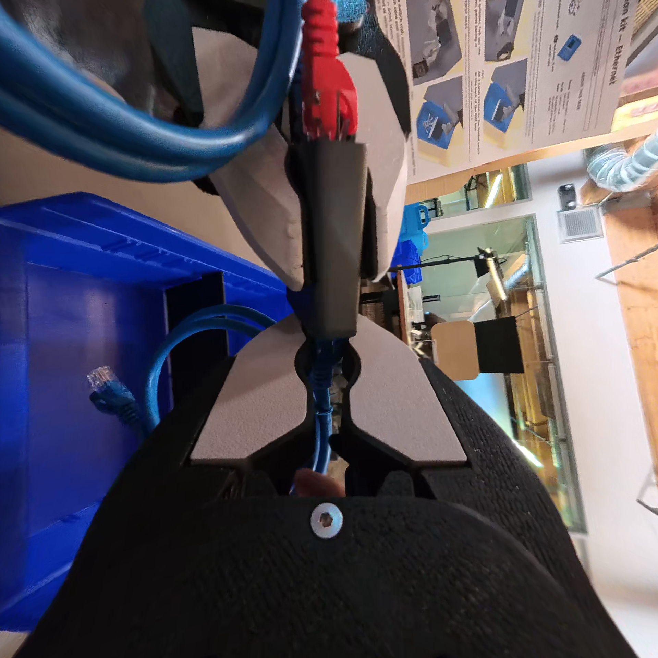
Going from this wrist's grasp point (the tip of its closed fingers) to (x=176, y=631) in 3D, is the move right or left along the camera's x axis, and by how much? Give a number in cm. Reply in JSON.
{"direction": "left", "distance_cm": 2.1}

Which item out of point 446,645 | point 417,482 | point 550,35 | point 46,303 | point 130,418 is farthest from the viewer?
point 550,35

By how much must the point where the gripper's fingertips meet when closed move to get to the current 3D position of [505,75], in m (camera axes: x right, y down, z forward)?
(0.295, -0.416, 0.317)

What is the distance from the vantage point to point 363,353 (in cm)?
9.6

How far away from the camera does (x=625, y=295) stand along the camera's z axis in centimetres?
303.0

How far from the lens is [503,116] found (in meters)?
0.488

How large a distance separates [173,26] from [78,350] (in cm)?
22.4

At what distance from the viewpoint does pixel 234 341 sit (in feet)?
1.281

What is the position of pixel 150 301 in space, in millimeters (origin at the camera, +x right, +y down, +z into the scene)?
(-178, -27, 275)

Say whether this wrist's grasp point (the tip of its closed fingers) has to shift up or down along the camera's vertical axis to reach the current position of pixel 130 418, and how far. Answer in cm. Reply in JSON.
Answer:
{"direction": "down", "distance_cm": 5.2}

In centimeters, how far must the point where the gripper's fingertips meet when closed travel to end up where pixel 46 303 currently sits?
21.1

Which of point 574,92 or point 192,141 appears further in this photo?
point 574,92

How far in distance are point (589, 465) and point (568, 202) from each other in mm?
3028

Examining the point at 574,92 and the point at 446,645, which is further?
the point at 574,92

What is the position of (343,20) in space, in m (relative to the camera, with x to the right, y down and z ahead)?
(0.006, -0.118, 0.106)

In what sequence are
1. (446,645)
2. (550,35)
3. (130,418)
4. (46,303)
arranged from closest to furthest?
(446,645) → (130,418) → (46,303) → (550,35)

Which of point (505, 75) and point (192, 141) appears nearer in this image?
point (192, 141)

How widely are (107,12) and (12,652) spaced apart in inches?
14.32

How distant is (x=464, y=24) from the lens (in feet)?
1.377

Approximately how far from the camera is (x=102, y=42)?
138mm

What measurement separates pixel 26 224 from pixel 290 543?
21.5 centimetres

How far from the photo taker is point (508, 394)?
3.507 m

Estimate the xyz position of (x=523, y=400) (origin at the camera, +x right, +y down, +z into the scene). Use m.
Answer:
(2.444, 0.900, 3.476)

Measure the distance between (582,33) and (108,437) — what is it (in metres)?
0.803

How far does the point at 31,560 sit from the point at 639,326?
4.482m

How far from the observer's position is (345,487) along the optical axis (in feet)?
0.370

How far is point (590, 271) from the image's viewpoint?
10.490 ft
